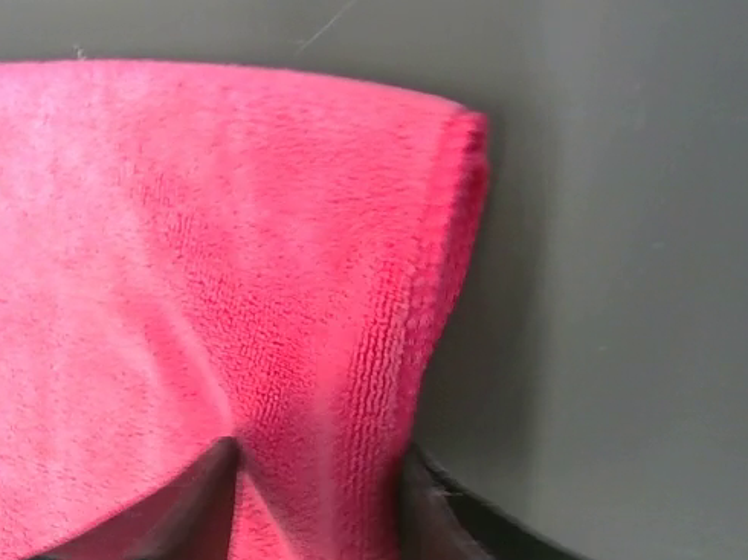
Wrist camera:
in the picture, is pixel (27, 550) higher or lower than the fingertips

Lower

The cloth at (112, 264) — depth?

0.150 m

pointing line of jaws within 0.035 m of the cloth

No

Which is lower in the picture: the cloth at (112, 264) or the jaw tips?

The jaw tips

